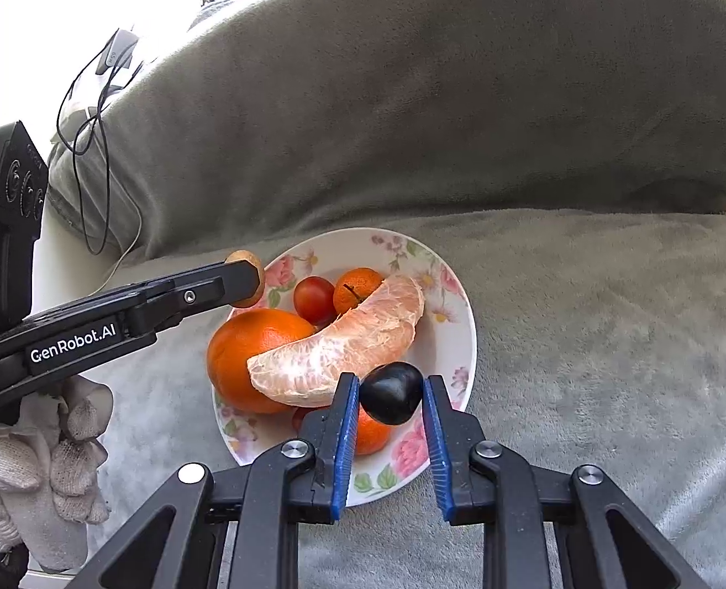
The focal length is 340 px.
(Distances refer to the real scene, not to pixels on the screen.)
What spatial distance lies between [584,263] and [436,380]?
0.151 meters

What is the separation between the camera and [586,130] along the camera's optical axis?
16.7 centimetres

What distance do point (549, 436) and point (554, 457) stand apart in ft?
0.042

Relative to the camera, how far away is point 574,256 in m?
0.195

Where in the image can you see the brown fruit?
(249, 258)

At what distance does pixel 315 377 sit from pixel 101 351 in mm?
95

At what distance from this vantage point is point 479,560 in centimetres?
13.3

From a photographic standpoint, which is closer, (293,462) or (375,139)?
(293,462)

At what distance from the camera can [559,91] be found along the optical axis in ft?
0.499

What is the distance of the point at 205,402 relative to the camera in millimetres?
253

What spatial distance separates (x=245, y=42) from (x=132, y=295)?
17.6 cm

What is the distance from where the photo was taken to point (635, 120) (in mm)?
143

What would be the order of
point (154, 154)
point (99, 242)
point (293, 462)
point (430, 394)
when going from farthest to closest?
point (99, 242) > point (154, 154) > point (430, 394) > point (293, 462)

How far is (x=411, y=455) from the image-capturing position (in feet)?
0.512

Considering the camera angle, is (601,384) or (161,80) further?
(161,80)

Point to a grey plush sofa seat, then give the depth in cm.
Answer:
(606, 337), 16.4 cm

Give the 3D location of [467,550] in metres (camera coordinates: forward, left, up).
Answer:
(0.139, -0.053, -0.138)

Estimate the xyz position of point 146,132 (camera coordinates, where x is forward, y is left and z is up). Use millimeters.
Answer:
(238, 200, 146)

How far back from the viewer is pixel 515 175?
21.8 cm

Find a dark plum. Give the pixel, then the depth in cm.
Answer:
[392,393], 10.9 cm
